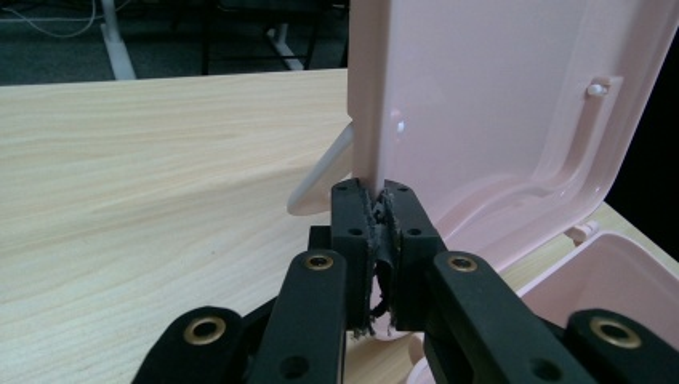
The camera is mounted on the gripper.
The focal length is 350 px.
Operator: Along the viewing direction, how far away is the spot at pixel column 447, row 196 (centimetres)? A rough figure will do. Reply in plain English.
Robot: The distance between the lens and the spot at pixel column 447, row 196 is 20 centimetres.
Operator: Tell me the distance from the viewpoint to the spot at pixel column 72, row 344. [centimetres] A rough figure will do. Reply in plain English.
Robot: The spot at pixel column 72, row 344 sits 21 centimetres from the camera.
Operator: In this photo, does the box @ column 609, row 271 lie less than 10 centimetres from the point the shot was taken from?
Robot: no
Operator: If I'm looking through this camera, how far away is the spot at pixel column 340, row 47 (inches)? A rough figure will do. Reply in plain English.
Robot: The spot at pixel column 340, row 47 has a depth from the camera of 80 inches.
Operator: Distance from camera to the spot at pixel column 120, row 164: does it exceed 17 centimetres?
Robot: yes
